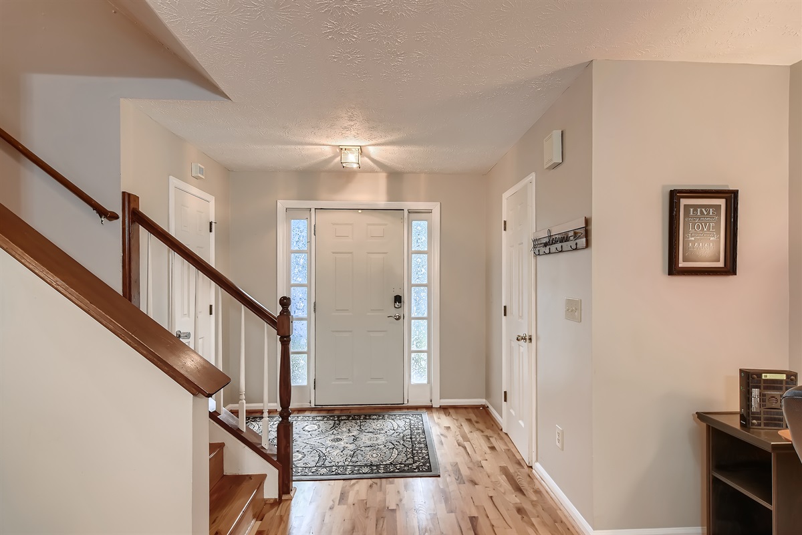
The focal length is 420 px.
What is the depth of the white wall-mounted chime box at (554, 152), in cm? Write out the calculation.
Edge pixels: (553, 130), (553, 168)
Real span ≈ 20.9 cm
Span in the image = 168 − 130 = 38 px
Depth = focal length × real span ÷ span in the image = 420 × 20.9 ÷ 38 = 231.0 cm
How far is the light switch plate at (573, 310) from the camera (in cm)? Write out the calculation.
Edge pixels: (573, 298), (573, 321)
Real span ≈ 11.8 cm
Span in the image = 321 − 298 = 23 px
Depth = focal length × real span ÷ span in the image = 420 × 11.8 ÷ 23 = 215.5 cm
